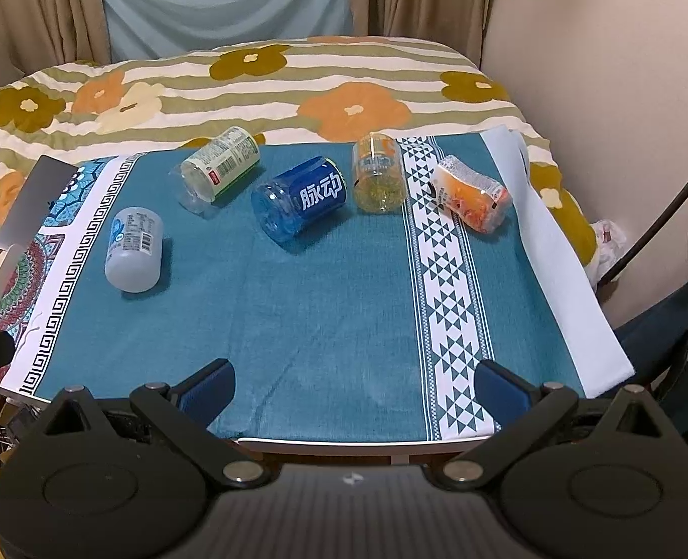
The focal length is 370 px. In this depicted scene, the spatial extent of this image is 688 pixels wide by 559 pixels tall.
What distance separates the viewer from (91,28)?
1081mm

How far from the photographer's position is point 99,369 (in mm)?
309

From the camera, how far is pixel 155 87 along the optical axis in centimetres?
98.0

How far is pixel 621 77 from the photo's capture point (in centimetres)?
60.2

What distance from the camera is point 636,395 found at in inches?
2.78

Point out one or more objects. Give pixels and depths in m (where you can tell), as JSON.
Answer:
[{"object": "clear green-labelled cup", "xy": [220, 169]}, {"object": "blue cup", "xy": [300, 197], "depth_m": 0.360}, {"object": "orange cup", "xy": [472, 199], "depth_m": 0.372}, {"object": "yellow-orange cup", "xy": [379, 174], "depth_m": 0.383}, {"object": "white cup", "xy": [134, 249], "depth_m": 0.324}]

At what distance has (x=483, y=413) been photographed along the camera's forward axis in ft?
0.940

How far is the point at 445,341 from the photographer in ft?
1.084

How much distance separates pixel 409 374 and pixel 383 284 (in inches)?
3.79

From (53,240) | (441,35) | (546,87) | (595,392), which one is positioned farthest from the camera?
(441,35)

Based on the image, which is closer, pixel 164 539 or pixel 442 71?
pixel 164 539

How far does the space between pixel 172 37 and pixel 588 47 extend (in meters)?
1.627

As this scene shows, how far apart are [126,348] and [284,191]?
0.735ft

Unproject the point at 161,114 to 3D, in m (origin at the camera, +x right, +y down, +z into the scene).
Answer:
(-0.524, -0.468, 0.903)

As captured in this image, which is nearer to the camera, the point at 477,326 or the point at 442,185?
the point at 477,326

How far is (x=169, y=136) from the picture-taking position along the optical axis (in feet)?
2.765

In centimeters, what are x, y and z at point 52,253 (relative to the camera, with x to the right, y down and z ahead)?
(-39.6, -3.3, 39.5)

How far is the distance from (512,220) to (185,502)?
0.443 meters
